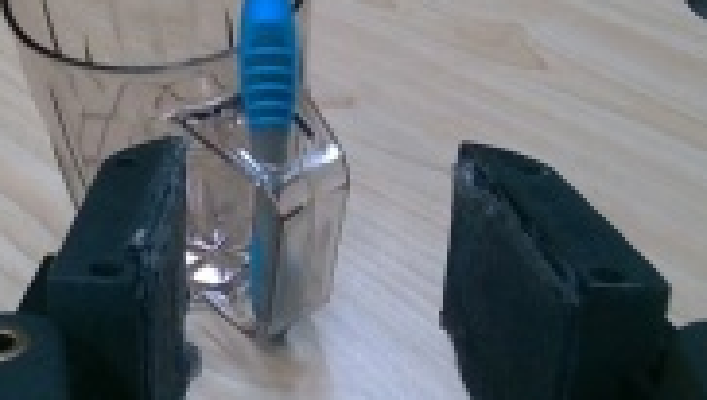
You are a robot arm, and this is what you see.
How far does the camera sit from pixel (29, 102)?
12.4 in.
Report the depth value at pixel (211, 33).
10.4 in.
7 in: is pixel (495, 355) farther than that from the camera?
No.
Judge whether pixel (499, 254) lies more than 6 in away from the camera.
No.
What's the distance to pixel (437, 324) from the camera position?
10.2 in.
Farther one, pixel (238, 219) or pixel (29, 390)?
Pixel (238, 219).
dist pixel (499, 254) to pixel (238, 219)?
4.9 in.
